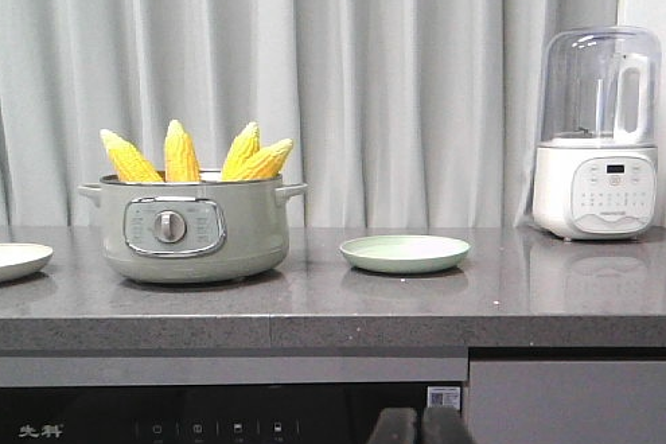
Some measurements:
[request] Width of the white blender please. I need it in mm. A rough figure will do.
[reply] 216
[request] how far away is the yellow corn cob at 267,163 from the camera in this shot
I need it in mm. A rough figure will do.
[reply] 919
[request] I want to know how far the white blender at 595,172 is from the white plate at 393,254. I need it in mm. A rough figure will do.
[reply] 390
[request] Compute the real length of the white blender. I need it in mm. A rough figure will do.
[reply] 365
